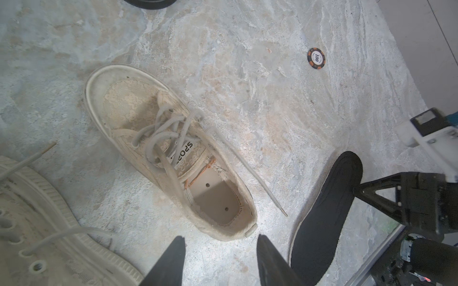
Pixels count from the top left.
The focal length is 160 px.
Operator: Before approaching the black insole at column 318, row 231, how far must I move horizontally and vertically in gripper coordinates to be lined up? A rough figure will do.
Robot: Right by 16 centimeters / down by 14 centimeters
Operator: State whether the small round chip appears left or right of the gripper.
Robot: Right
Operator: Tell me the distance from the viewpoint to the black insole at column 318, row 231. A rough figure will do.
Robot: Roughly 26 centimeters
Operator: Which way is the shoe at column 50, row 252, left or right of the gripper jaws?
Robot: Left
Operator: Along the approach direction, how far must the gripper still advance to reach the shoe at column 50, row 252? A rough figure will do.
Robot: Roughly 2 centimeters
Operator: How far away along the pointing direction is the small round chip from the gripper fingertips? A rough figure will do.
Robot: Roughly 29 centimeters
